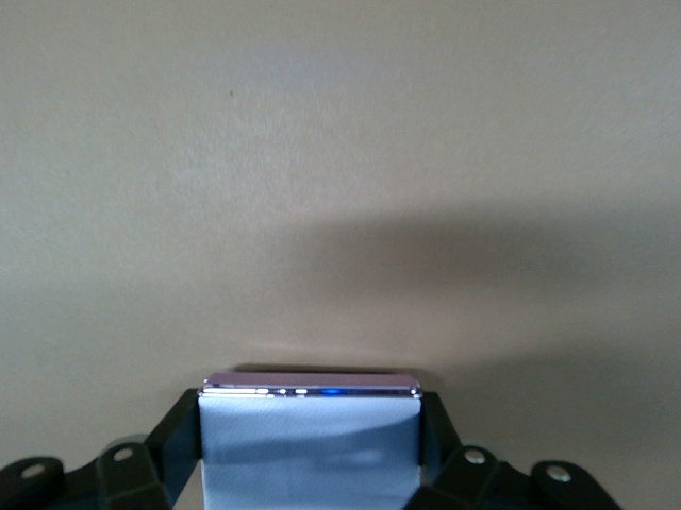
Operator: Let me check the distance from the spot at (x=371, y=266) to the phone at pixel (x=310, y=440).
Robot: 0.061 metres
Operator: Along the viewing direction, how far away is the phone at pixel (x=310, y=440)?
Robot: 0.133 metres
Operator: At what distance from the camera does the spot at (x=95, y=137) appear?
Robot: 0.149 metres
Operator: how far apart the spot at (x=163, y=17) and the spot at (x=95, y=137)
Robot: 0.049 metres
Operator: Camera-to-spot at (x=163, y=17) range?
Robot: 0.142 metres
